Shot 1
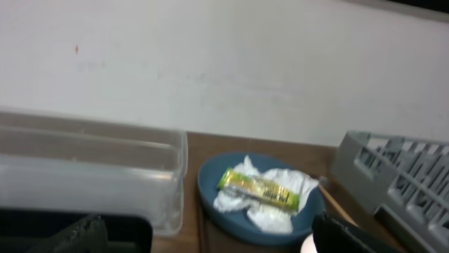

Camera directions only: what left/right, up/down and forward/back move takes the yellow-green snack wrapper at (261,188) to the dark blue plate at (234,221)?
left 2.2 inches / down 1.0 inches / back 3.7 inches
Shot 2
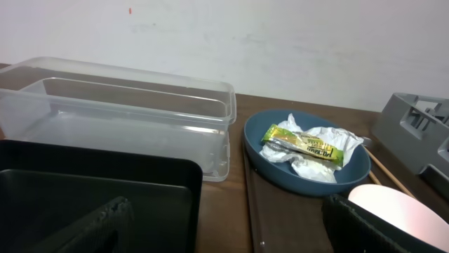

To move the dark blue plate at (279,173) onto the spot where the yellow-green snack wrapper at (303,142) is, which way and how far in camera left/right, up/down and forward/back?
right 2.4 inches / up 1.4 inches / forward 3.3 inches
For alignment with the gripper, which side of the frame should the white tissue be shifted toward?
left
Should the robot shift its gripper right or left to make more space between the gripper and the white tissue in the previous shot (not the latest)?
left
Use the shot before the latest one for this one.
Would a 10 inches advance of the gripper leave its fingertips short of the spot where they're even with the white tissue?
no
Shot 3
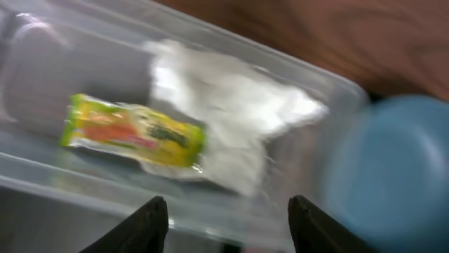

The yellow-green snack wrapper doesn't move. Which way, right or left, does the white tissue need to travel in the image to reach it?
left
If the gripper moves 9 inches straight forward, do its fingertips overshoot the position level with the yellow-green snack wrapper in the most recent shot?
yes
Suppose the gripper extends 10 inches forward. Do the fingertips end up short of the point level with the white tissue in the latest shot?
no
